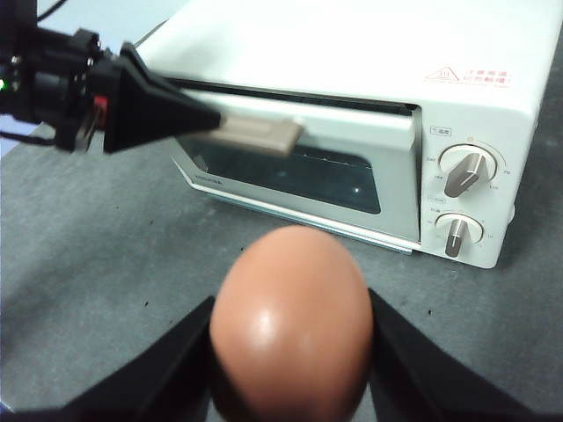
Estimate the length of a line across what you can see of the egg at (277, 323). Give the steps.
Actual size ≈ 3.9 cm
Edge pixels: (210, 323), (372, 323)
Size in the image = 372 - 210 = 162 px
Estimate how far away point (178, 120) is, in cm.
30.3
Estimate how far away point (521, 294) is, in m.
0.357
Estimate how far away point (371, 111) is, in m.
0.284
